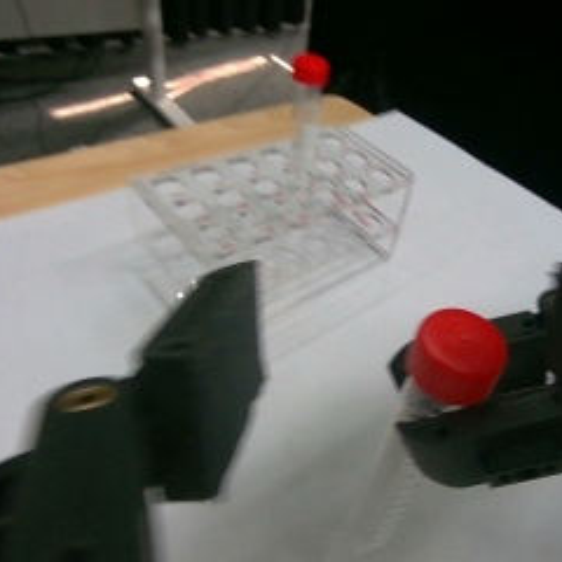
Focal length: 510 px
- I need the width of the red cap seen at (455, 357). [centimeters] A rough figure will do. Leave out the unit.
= 2
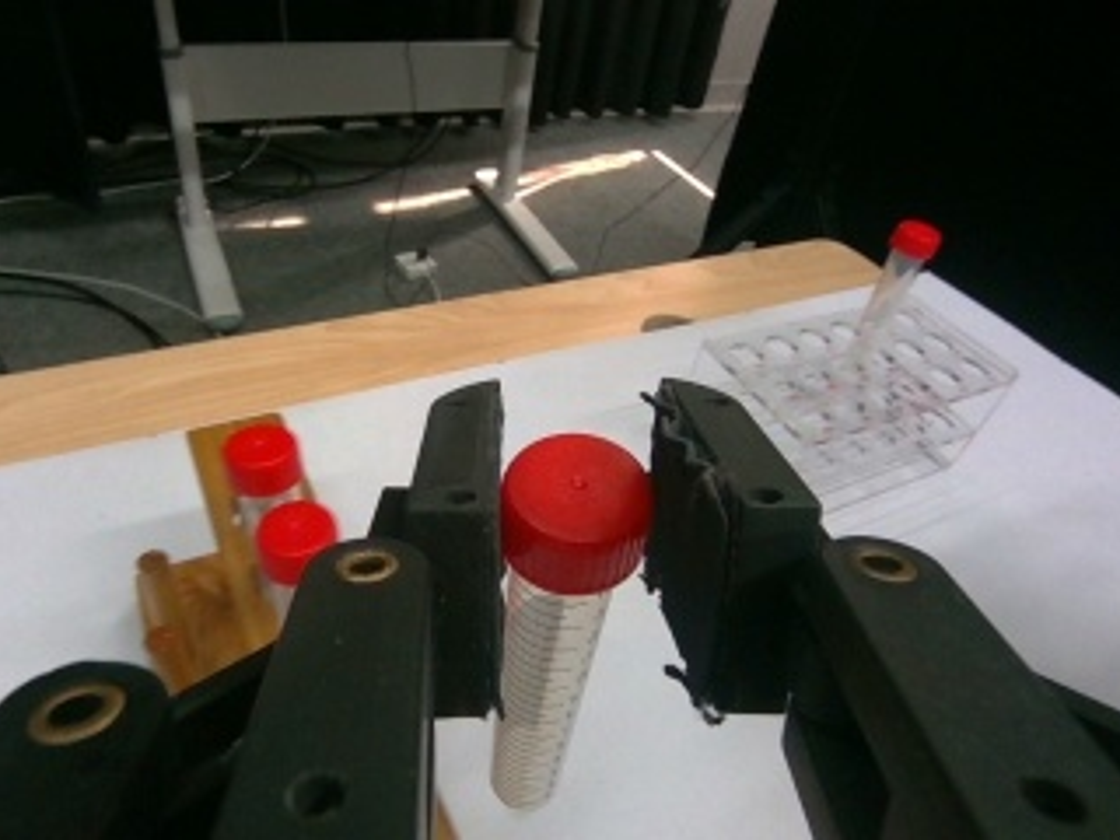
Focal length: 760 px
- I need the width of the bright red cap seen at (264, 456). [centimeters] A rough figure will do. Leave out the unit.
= 2
